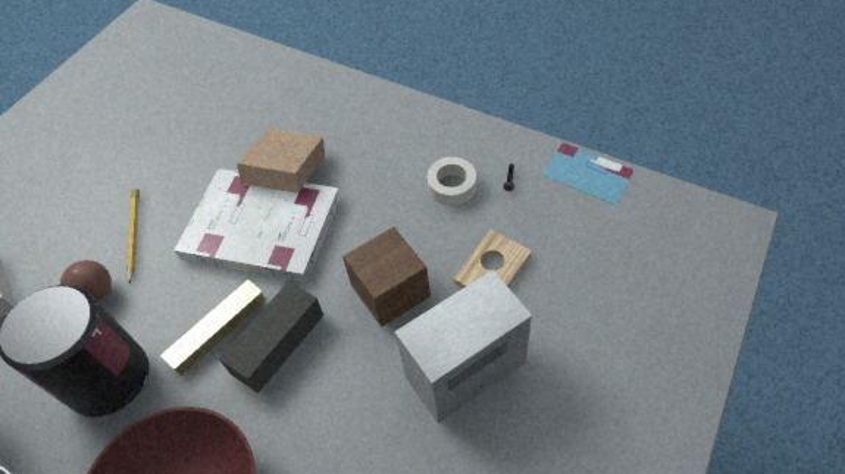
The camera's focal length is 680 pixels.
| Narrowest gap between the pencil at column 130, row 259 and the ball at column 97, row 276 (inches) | 0.6 |
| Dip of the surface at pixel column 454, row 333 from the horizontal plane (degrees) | 0 |
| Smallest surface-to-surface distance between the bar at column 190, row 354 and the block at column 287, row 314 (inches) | 0.9 |
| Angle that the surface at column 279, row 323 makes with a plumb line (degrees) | 90 |
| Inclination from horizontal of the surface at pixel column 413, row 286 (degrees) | 90 |
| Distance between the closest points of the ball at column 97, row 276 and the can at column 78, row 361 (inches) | 1.5 |
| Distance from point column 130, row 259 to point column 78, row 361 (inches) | 7.0 |
